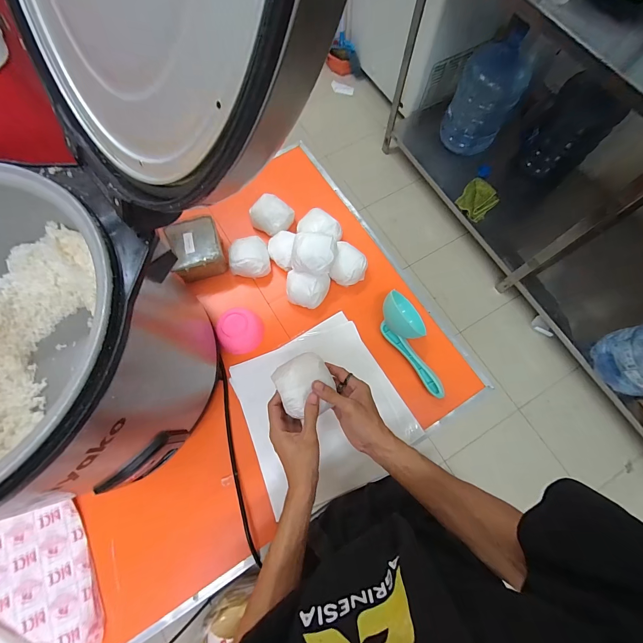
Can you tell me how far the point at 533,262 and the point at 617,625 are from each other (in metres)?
1.23

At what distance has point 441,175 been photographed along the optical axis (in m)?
1.71

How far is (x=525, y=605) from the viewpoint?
23.2 centimetres

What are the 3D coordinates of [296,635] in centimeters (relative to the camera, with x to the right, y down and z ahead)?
(-2.2, 27.7, 27.4)

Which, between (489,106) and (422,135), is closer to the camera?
(489,106)

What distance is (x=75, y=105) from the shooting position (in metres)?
0.28

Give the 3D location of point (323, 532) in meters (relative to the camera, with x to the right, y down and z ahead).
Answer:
(0.002, 0.286, 0.420)

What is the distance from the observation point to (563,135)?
4.172 ft

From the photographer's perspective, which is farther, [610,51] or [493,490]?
[493,490]

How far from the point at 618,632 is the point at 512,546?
6.28 inches

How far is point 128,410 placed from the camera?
1.481 feet

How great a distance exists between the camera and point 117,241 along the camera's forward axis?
0.33m

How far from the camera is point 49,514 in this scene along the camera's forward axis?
51.0 centimetres

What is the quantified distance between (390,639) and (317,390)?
0.24 meters

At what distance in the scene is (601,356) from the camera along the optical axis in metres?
1.16

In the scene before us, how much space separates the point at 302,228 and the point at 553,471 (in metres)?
1.31

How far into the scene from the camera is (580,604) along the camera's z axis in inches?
8.37

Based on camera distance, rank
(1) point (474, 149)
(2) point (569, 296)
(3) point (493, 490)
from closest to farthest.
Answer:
(3) point (493, 490)
(2) point (569, 296)
(1) point (474, 149)

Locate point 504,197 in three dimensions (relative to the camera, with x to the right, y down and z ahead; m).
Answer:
(0.910, -0.617, 1.539)

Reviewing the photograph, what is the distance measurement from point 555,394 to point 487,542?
1.32 meters

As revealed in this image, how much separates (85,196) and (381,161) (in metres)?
1.67

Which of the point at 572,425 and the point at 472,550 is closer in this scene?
the point at 472,550

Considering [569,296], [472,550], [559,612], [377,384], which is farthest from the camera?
[569,296]
